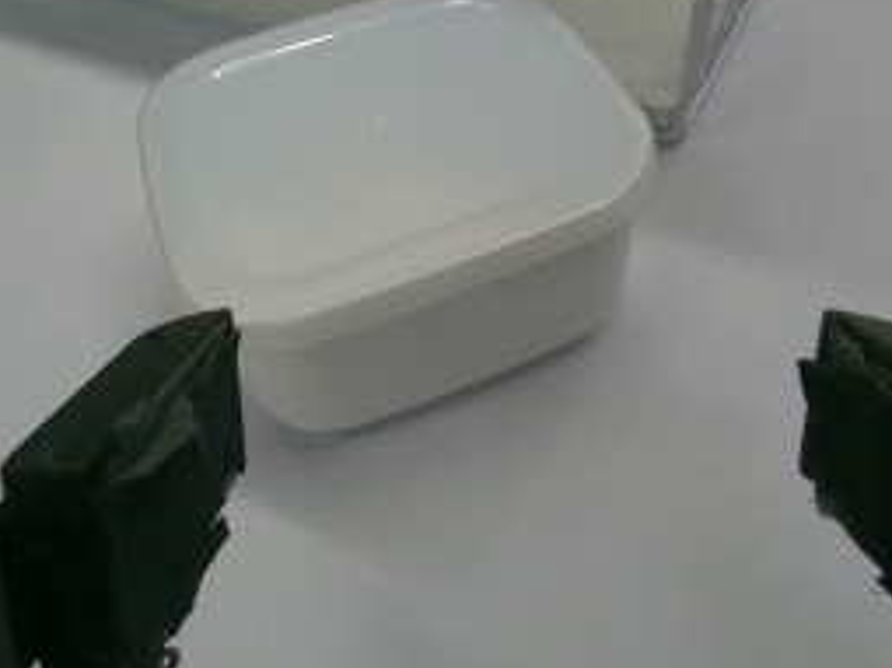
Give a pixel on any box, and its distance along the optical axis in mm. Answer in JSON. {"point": [390, 190], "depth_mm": 186}
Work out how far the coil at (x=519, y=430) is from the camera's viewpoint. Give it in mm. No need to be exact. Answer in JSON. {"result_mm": null}
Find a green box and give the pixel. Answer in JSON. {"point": null}
